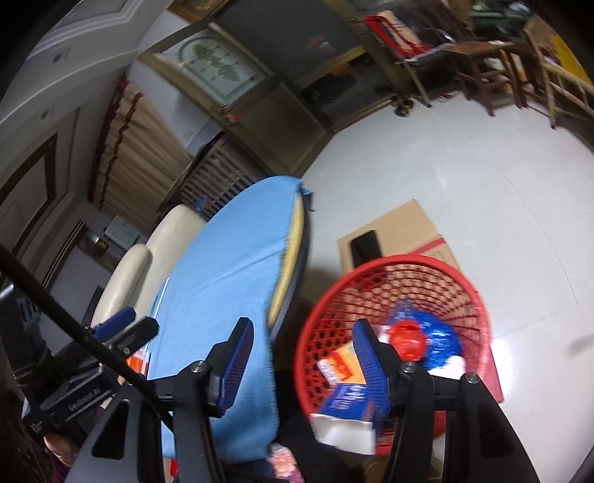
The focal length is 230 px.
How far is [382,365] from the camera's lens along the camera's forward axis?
0.277ft

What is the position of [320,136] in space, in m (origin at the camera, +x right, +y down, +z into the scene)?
(0.222, -1.364, 2.212)

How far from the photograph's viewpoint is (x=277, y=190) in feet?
1.884

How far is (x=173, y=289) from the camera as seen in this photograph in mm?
769

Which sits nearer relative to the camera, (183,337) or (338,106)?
(183,337)

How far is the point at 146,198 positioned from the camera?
10.450ft

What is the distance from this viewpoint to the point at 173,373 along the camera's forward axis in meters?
0.419

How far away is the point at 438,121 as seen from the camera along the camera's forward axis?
4.025 feet

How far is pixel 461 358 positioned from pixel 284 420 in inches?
9.82

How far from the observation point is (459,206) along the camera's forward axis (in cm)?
83.6

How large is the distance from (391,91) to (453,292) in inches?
109.34

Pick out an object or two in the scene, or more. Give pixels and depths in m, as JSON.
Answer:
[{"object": "red basket", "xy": [479, 308], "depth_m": 0.175}, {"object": "flat cardboard sheet", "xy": [405, 223], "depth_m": 0.460}]

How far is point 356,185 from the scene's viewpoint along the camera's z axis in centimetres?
146.3

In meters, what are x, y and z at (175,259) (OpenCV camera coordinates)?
(-0.632, -0.013, 1.030)

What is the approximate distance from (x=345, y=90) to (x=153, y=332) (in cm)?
281.7

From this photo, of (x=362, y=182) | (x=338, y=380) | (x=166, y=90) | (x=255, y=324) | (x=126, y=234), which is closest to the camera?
(x=338, y=380)

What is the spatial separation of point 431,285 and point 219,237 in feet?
2.028

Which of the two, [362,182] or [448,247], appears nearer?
[448,247]
